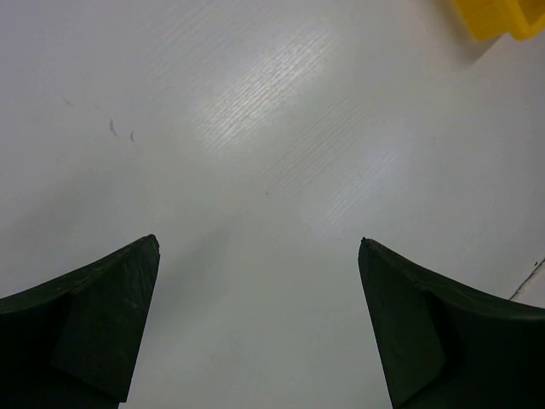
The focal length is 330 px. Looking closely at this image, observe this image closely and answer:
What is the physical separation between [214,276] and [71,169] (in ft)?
0.509

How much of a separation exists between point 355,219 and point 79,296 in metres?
0.310

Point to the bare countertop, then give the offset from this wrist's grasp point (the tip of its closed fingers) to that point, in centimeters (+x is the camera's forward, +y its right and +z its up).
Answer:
(255, 129), offset (16.8, -1.3, 9.0)

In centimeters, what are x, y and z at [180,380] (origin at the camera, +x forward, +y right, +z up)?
(32.8, -9.4, -17.4)

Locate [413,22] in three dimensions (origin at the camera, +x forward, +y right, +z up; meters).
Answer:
(0.354, 0.147, 0.195)

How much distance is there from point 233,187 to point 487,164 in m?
0.318

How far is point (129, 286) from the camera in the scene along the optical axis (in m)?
0.116

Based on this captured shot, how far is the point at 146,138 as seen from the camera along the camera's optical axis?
0.284 metres

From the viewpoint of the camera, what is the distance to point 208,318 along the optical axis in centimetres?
32.8

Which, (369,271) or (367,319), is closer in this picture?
(369,271)

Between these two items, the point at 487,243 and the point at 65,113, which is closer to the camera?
the point at 65,113

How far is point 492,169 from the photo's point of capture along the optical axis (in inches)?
16.28

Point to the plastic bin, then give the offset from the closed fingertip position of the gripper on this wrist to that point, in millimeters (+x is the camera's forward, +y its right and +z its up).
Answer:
[498, 17], offset (187, 233, 209)

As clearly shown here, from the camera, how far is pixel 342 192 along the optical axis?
354 millimetres

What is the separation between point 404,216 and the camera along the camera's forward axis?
15.06 inches

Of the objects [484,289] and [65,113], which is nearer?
[65,113]

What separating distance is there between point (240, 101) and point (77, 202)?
16.6 centimetres

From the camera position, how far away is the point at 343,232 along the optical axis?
361 millimetres

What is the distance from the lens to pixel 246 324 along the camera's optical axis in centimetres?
34.1
